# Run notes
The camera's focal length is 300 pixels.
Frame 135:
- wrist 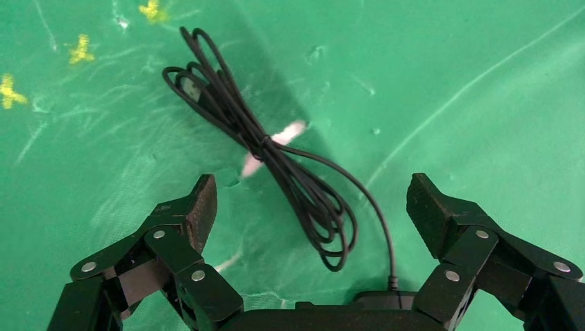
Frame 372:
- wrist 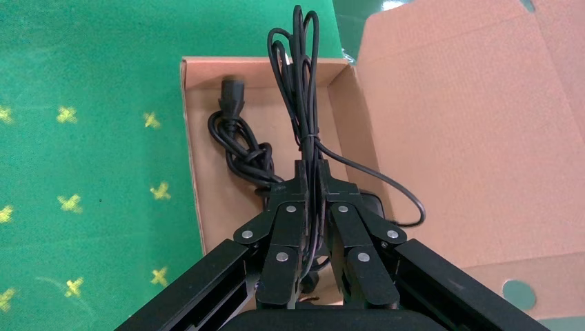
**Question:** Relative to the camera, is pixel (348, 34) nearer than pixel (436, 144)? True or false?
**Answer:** False.

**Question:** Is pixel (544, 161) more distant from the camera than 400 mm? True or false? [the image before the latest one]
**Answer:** False.

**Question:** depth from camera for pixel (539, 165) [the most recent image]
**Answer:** About 262 mm.

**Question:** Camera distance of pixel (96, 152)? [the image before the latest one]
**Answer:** About 170 mm.

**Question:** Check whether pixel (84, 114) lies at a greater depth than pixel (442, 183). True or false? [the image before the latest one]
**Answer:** False.

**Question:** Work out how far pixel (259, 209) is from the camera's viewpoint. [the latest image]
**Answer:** About 315 mm.

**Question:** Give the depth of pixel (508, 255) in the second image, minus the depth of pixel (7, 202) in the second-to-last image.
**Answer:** 100 mm.

